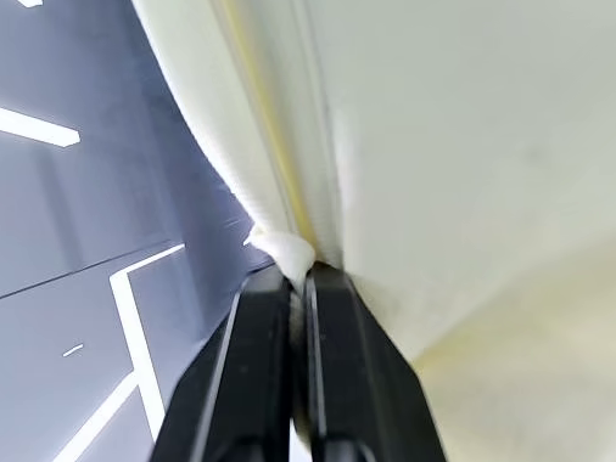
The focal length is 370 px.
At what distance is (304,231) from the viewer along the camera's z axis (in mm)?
83

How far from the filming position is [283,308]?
0.229 feet

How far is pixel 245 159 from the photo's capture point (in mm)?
82

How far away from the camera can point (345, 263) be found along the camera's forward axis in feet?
0.282

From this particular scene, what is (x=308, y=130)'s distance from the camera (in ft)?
0.280

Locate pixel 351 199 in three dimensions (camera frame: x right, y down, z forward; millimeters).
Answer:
(10, -7, 88)

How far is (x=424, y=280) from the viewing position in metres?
0.090

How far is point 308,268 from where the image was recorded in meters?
0.078

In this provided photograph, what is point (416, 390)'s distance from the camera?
5.9 centimetres

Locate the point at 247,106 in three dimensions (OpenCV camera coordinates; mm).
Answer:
(-12, -26, 81)

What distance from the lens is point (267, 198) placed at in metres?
0.083
